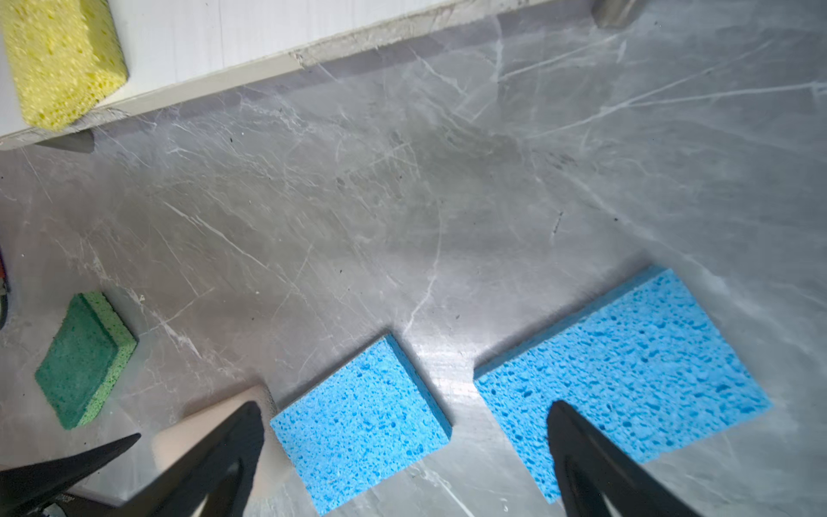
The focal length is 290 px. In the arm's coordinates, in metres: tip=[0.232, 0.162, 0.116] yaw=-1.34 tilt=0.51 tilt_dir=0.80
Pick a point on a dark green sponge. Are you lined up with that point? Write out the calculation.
Dark green sponge: at (85, 362)
Going straight down, the gripper lands at: (452, 326)
Error right in the picture ~ -0.346 m
Error up in the picture ~ -0.056 m
Picture right, in the arm's axes = (cos(yaw), sin(yaw)) = (cos(-1.34), sin(-1.34)) = (0.229, -0.973)
Picture up, in the arm's axes = (-sin(yaw), cos(yaw)) = (0.973, 0.229)
Move = error right * picture right + error up * picture up = -0.346 * (0.229, -0.973) + (-0.056) * (0.973, 0.229) = (-0.134, 0.324) m
Target = tip + move = (0.232, 0.162) + (-0.134, 0.324) = (0.098, 0.486) m
Length of the move = sqrt((-0.134)**2 + 0.324**2) = 0.351 m
Lined up (within 0.02 m)? 0.351 >= 0.02, so no
